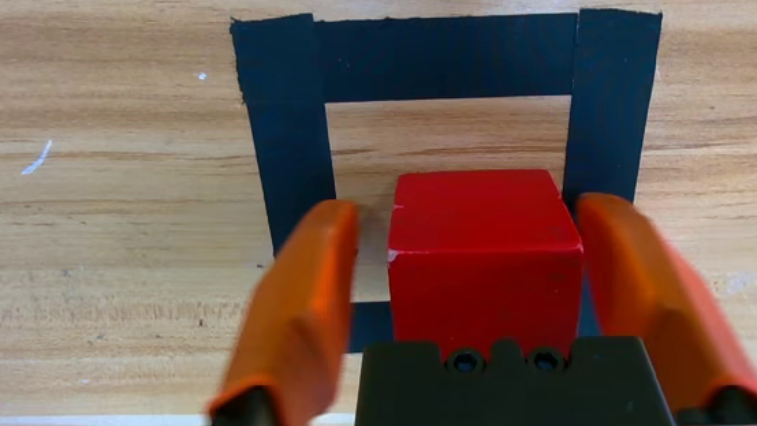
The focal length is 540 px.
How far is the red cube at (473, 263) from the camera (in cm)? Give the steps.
True size ≈ 4.0 cm
Edge pixels: (388, 267), (582, 260)
Size in pixels = √((582 - 388)² + (267 - 260)²) = 194 px
Distance = focal length × true size / size in pixels = 540 × 4.0 / 194 = 11.1 cm
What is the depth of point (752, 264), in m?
0.157
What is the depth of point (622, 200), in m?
0.137
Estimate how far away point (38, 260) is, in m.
0.156
